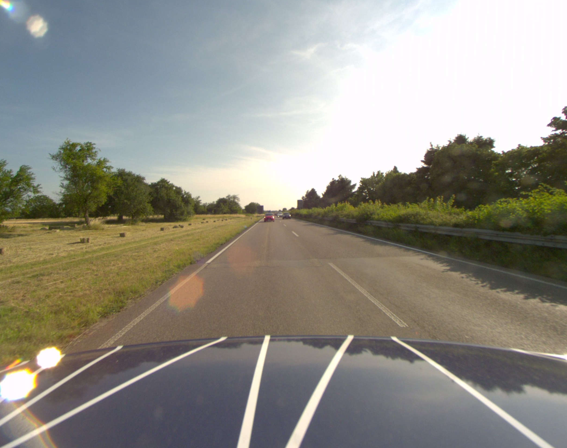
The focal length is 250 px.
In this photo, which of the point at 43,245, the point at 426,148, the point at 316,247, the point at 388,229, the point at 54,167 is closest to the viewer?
the point at 316,247

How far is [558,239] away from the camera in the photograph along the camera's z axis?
599 cm

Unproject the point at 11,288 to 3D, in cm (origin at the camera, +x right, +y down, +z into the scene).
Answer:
(-752, 179, 640)

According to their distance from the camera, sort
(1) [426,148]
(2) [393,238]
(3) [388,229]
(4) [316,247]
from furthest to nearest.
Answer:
1. (1) [426,148]
2. (3) [388,229]
3. (2) [393,238]
4. (4) [316,247]

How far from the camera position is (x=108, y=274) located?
25.7ft

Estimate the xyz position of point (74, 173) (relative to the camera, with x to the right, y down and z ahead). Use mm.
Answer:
(-20984, -5012, 23056)

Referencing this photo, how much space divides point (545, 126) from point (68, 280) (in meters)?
34.1

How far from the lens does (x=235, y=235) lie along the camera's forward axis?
1773 centimetres

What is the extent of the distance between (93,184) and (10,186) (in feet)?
32.6

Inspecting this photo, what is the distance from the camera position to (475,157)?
3222 cm

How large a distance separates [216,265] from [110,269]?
411 centimetres

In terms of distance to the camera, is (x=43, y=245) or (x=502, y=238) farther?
(x=43, y=245)

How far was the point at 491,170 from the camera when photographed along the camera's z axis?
29458mm

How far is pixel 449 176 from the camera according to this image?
33.7 meters

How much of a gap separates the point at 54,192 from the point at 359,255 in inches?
1088

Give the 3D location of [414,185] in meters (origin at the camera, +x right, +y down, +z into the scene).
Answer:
(23.27, -6.95, 45.44)

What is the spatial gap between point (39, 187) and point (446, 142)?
5878cm

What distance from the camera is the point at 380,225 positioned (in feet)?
49.2

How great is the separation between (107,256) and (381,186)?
53.1 metres

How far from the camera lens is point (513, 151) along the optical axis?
26.2 meters

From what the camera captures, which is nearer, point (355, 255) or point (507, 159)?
point (355, 255)

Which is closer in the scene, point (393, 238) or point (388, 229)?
point (393, 238)

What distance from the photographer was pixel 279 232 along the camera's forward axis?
65.1 ft
